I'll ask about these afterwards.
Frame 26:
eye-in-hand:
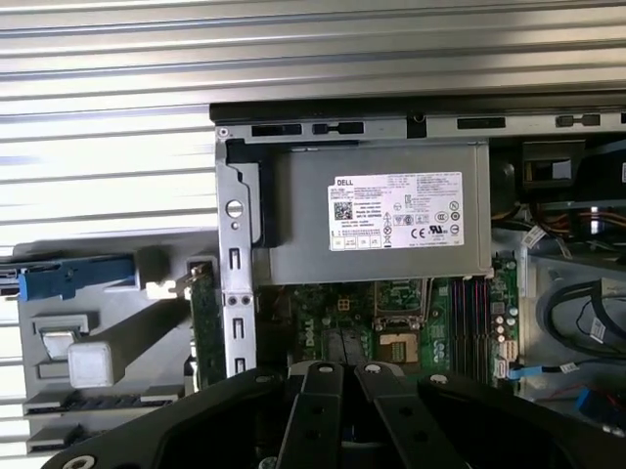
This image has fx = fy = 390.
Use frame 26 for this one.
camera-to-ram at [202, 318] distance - 313 mm
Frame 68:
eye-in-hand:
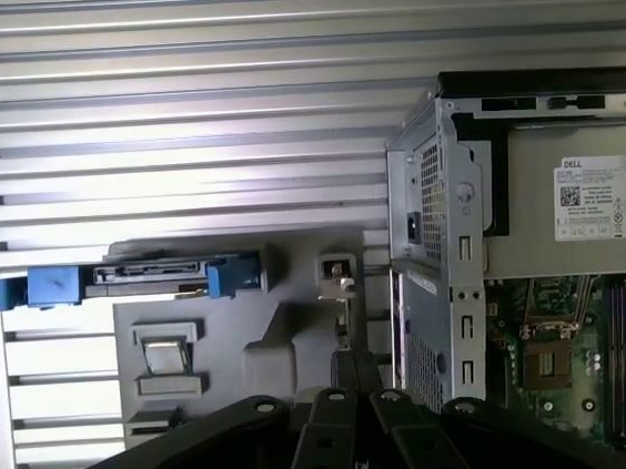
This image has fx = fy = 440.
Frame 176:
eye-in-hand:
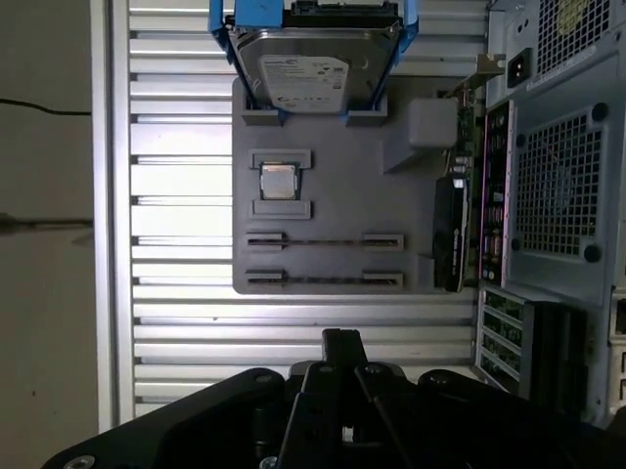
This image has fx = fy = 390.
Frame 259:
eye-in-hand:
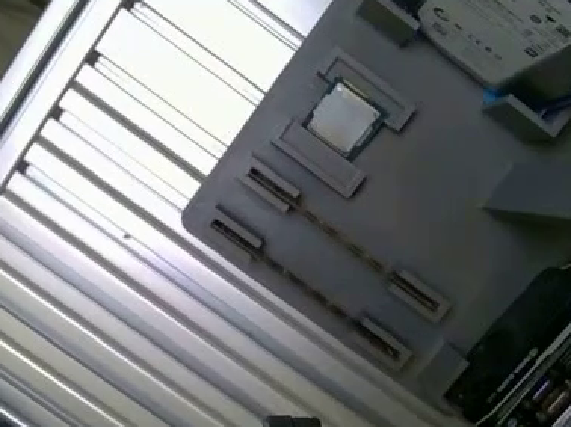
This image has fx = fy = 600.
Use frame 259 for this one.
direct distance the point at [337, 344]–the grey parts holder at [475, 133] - 152 mm
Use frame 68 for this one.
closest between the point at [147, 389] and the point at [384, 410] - The point at [384, 410]
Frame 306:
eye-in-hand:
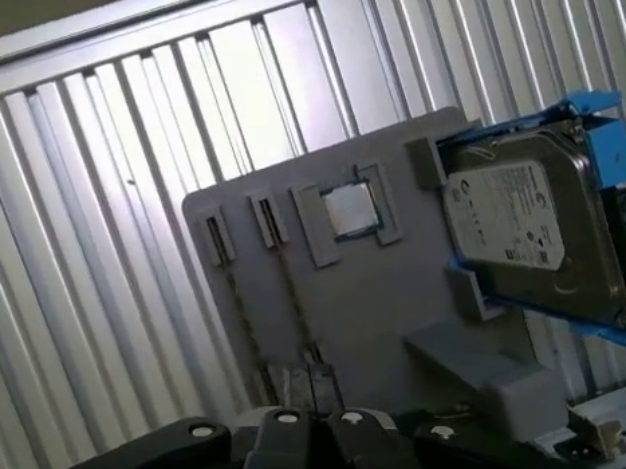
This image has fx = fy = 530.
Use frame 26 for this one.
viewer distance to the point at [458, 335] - 367 mm
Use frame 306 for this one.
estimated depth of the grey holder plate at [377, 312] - 378 mm
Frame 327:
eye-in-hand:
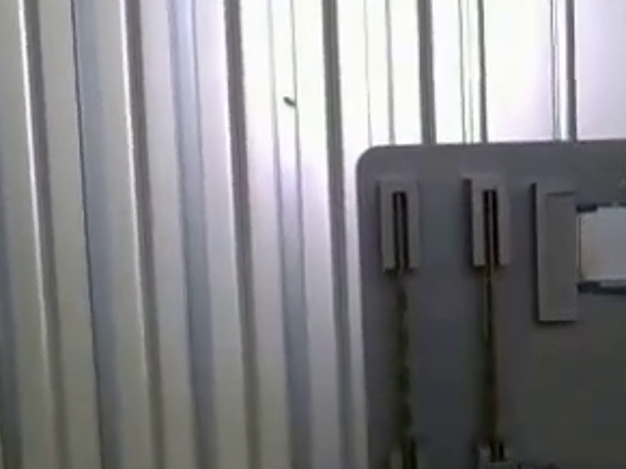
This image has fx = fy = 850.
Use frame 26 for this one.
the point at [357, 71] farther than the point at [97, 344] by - 133 mm
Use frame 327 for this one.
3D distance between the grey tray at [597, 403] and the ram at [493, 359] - 51 mm
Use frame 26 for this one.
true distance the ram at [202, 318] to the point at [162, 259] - 95 mm
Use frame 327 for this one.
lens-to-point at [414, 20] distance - 358 mm
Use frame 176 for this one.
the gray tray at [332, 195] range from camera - 367 mm
